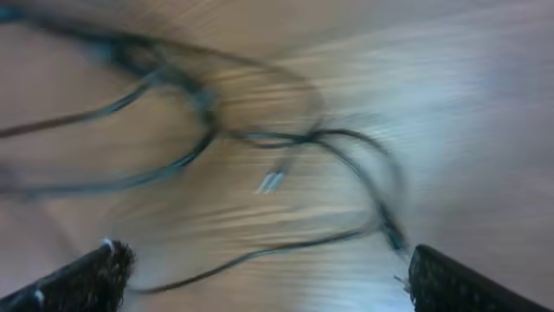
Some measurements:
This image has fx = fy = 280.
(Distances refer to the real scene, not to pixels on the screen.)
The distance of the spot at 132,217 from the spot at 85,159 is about 15.5 cm.
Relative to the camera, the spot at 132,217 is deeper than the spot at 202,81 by 6.2 cm.
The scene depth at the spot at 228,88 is 34.3 cm.
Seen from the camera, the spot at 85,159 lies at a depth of 48.3 cm.
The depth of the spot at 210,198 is 35.5 cm.
